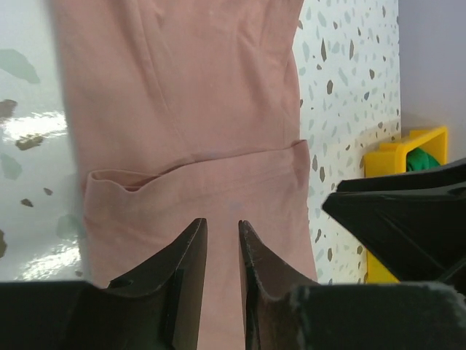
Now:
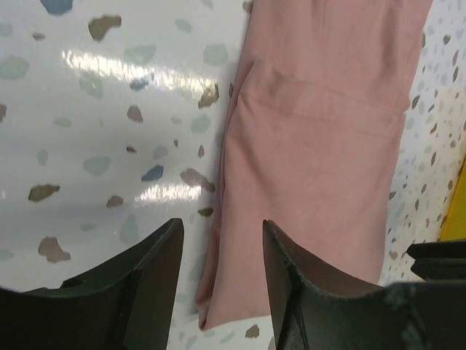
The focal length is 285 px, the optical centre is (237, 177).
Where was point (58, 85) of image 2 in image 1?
out of view
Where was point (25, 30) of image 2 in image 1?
out of view
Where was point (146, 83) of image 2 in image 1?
out of view
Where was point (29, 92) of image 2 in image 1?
out of view
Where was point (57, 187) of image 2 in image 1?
out of view
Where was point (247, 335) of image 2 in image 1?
out of view
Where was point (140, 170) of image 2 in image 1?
out of view
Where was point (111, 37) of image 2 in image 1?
out of view
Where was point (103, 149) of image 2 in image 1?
out of view
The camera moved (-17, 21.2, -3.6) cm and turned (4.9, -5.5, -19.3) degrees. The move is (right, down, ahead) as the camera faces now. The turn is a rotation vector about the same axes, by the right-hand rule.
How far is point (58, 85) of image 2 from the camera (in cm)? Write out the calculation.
In image 1: out of view, so can't triangulate
Depth by eye ≈ 14.8 cm
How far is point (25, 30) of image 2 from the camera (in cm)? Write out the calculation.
In image 1: out of view, so can't triangulate
Depth by eye ≈ 13.6 cm
